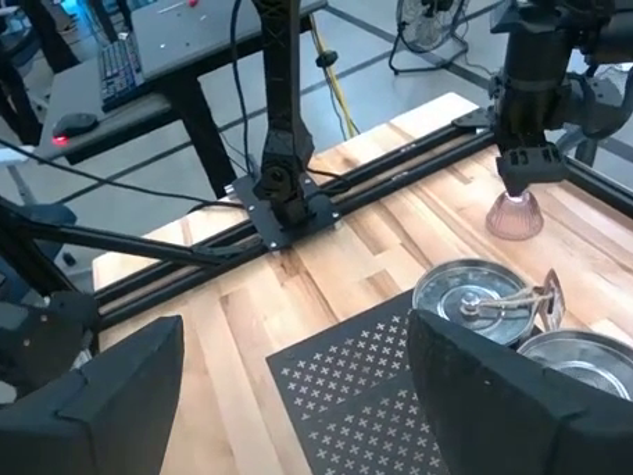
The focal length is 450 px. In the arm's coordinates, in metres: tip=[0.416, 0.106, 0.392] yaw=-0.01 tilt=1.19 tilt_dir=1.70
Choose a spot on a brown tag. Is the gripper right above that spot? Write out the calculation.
Brown tag: pixel (553, 310)
Where the gripper would land: below the picture
Error right in the picture ≈ 0.129 m
Error up in the picture ≈ 0.118 m
Picture right, in the arm's axes = (cos(yaw), sin(yaw)) = (cos(-0.01), sin(-0.01)) = (1.000, -0.010)
Picture up, in the arm's axes = (-sin(yaw), cos(yaw)) = (0.010, 1.000)
Move = error right * picture right + error up * picture up = 0.129 * (1.000, -0.010) + 0.118 * (0.010, 1.000) = (0.130, 0.117) m
Goal = tip + move = (0.416, 0.106) + (0.130, 0.117) = (0.546, 0.223) m
Length of the move = sqrt(0.130^2 + 0.117^2) = 0.175 m
Lined up (within 0.02 m)? 0.175 >= 0.02, so no
